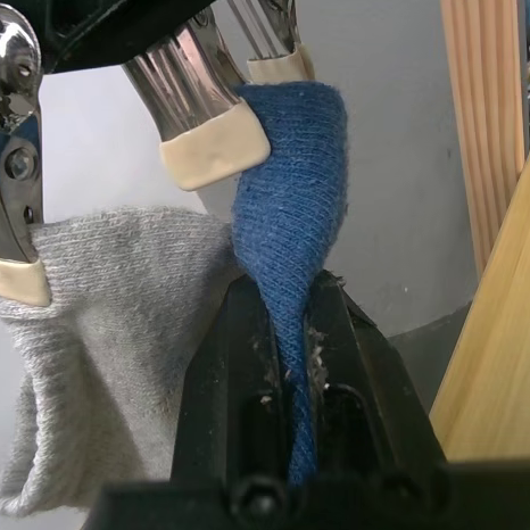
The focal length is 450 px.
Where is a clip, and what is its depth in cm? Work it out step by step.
Position in the image: (207, 147)
Opposite edges: (167, 38), (226, 176)
Size in pixels = √((226 − 167)² + (176 − 38)²) = 150 px
Real size ≈ 2.4 cm
Depth = focal length × real size ÷ size in pixels = 450 × 2.4 ÷ 150 = 7.2 cm
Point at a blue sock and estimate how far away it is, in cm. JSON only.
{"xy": [296, 179], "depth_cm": 7.8}
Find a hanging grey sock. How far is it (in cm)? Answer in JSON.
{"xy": [99, 326], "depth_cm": 8.2}
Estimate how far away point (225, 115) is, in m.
0.08
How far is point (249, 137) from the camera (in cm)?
7.7
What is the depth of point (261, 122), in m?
0.08
